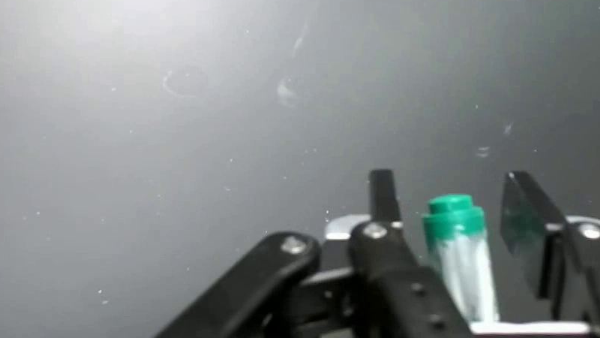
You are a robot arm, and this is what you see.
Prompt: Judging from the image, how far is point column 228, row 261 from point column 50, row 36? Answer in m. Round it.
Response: The distance is about 0.13 metres.

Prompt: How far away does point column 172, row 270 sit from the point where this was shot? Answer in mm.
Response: I'd estimate 253 millimetres.

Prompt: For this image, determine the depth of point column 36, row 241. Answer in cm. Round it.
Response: Estimated at 24 centimetres.

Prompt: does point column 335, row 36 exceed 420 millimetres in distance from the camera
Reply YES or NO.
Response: NO.

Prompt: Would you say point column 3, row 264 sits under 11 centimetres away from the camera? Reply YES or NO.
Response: NO.

